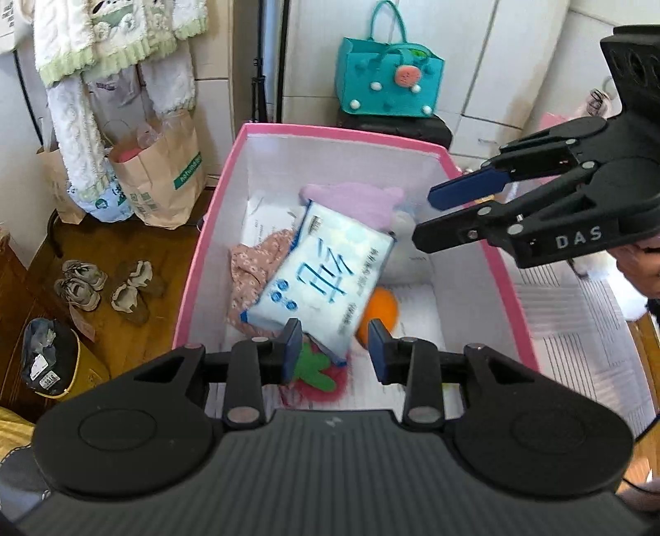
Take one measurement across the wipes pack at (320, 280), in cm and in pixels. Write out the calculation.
Real span ≈ 6.7 cm
Opposite edges: (283, 263), (367, 302)
Apparent span = sqrt((367 - 283)^2 + (302 - 263)^2) = 93 px
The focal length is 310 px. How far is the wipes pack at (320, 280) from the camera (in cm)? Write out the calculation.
Distance = focal length * real span / apparent span = 310 * 6.7 / 93 = 22.3 cm
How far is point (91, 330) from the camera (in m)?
0.77
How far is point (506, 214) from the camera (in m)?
0.12
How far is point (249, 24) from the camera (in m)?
0.85
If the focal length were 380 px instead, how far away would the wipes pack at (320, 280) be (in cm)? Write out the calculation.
Distance = focal length * real span / apparent span = 380 * 6.7 / 93 = 27.4 cm
